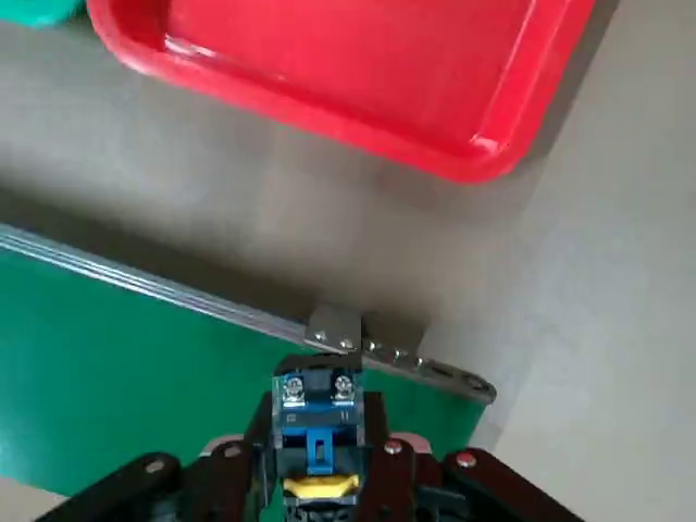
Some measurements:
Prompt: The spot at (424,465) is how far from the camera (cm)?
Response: 10.7 cm.

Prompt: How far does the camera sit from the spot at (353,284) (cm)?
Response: 29.3 cm.

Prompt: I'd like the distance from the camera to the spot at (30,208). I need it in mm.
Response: 291 mm.

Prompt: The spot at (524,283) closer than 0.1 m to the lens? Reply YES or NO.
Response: NO.

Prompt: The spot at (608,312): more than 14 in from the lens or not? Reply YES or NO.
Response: NO.

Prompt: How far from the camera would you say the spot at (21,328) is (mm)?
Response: 238 mm.

